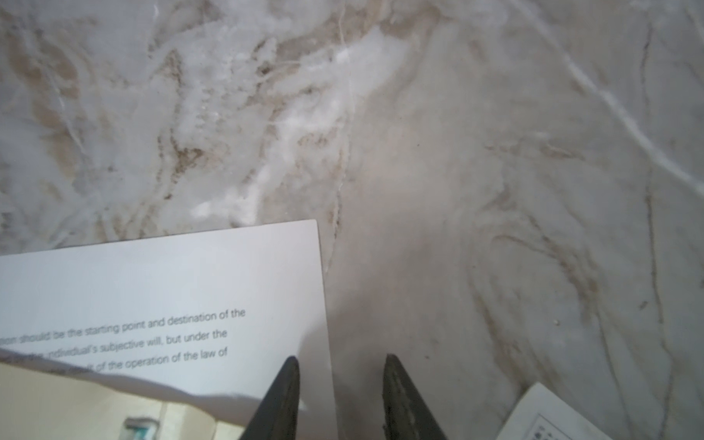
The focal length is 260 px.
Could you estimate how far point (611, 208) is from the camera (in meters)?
0.109

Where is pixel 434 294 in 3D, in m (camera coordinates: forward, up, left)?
(0.102, -0.027, -0.032)

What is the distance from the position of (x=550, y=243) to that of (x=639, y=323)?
0.044 metres

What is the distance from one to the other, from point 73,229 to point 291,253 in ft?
0.279

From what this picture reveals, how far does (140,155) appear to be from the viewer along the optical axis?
10.1 cm

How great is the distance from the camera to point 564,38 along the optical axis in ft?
0.377

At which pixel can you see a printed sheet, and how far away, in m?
(157,297), 0.097 m

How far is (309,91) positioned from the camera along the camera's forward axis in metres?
0.107

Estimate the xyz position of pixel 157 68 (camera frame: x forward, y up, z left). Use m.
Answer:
(0.104, 0.058, 0.080)

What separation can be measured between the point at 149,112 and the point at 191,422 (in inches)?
4.45

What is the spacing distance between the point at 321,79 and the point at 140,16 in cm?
8.0

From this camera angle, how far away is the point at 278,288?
0.099 metres

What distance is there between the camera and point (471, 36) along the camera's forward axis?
0.370 feet

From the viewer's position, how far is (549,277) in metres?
0.105

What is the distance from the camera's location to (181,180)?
0.101 m
